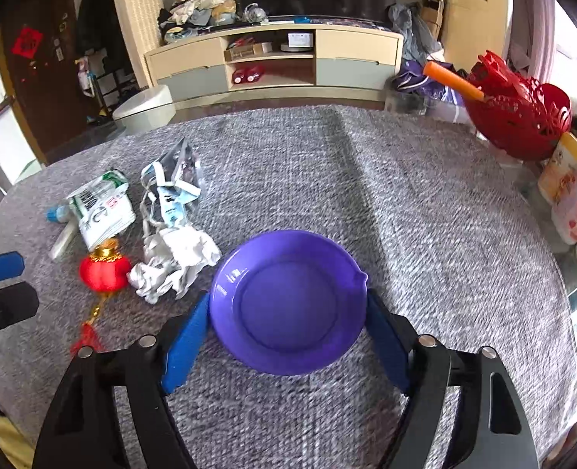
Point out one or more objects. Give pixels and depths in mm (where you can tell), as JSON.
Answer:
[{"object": "low cabinet", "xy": [273, 62], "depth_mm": 1210}, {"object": "red basket", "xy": [524, 109]}, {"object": "lantern", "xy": [103, 271], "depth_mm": 106}, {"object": "purple dish", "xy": [286, 300], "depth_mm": 118}]

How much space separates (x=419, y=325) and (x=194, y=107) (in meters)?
0.370

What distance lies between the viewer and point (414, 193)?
0.167m

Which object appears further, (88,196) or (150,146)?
(150,146)

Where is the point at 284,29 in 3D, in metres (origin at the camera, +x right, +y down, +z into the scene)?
(-0.018, -1.133, 0.952)

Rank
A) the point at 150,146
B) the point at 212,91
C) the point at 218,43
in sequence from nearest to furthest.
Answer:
the point at 150,146, the point at 218,43, the point at 212,91

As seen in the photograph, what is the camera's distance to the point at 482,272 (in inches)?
4.76

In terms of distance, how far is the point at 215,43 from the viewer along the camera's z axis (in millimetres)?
937

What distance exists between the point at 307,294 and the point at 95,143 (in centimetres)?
42.6

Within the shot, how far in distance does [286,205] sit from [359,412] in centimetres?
13.3

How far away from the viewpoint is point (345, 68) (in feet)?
3.399

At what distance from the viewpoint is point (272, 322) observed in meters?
0.112

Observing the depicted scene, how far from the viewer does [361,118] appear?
23.9 cm

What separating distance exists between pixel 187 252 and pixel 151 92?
1.316 meters

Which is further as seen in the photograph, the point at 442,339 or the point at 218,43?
the point at 218,43

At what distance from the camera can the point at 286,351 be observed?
103 millimetres

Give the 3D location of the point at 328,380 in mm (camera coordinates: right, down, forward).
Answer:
(19, 68, 95)

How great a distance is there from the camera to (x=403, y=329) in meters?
0.078
